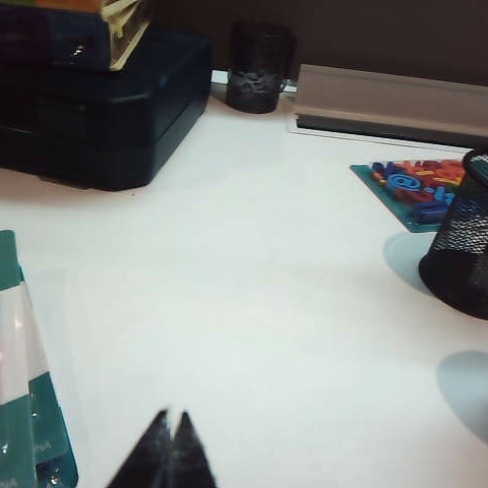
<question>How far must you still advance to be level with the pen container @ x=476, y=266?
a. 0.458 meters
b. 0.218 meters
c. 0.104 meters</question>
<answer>b</answer>
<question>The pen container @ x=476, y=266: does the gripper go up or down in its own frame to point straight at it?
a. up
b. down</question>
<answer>b</answer>
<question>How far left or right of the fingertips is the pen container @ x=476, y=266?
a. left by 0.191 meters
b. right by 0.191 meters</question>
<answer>b</answer>
